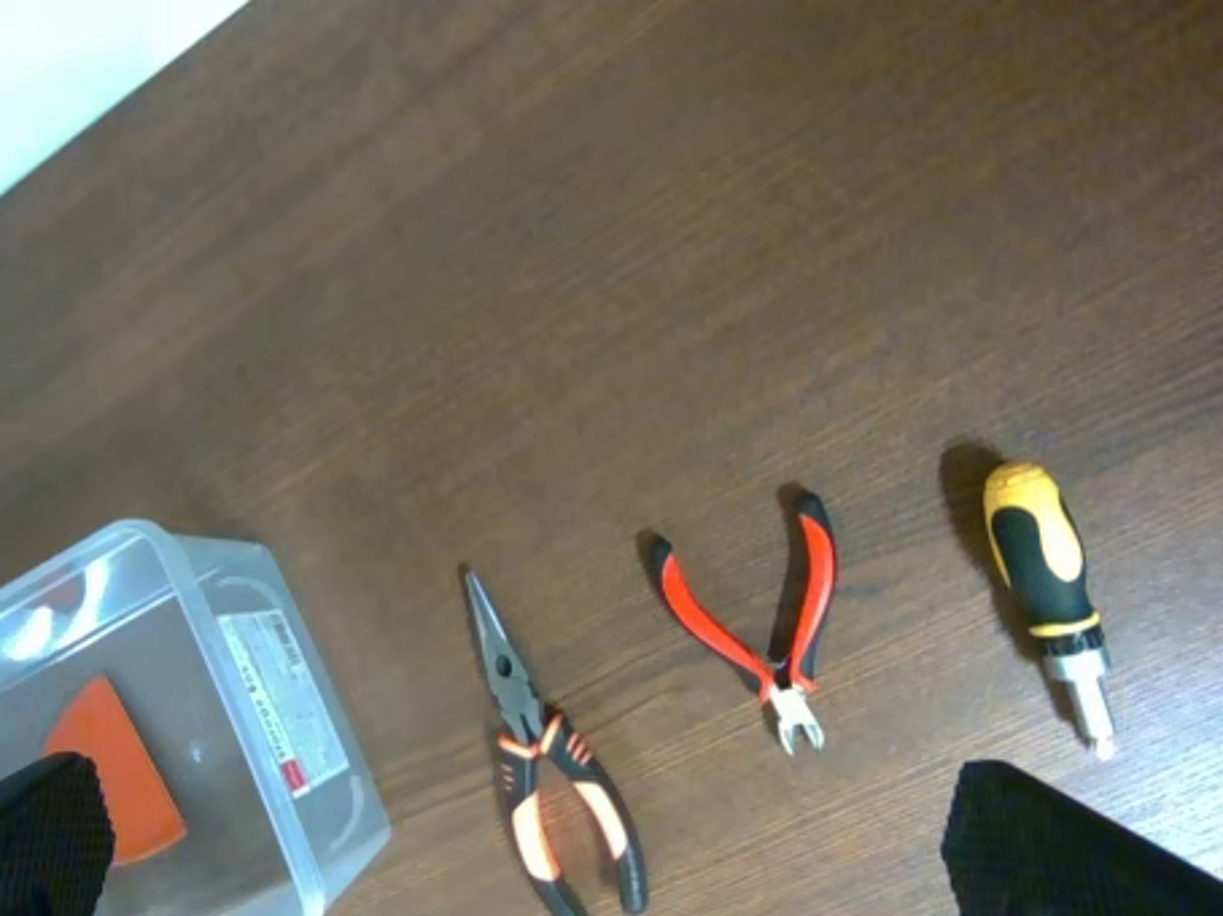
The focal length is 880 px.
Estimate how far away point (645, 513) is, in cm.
39.9
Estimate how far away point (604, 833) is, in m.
0.383
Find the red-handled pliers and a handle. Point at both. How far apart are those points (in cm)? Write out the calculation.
Red-handled pliers: at (787, 674), depth ≈ 37.0 cm
Handle: at (1033, 534), depth ≈ 33.1 cm
Offset across the image ≈ 10.3 cm
Depth offset = 37.0 − 33.1 = 3.9 cm
Distance = √(offset across the image² + depth offset²) = √(10.3² + 3.9²) = 11.0 cm
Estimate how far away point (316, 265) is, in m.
0.450
